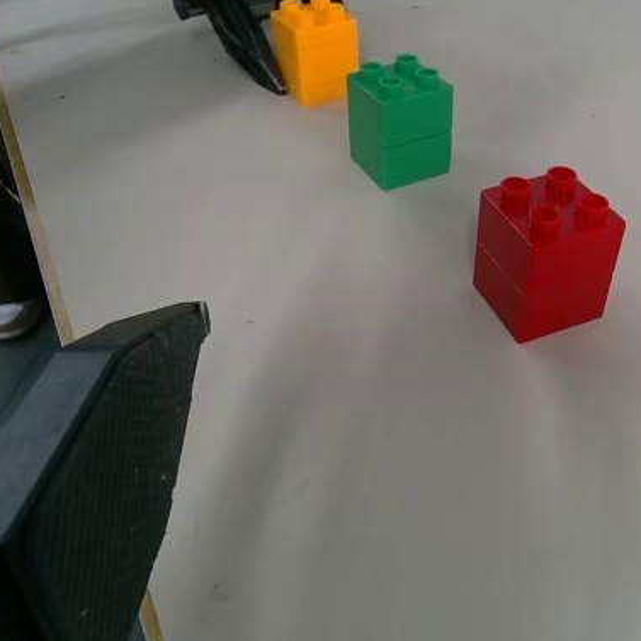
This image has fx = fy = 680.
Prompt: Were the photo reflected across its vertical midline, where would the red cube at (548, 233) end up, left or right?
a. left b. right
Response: a

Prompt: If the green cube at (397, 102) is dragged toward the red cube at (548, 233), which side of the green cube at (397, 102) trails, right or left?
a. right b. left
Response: b

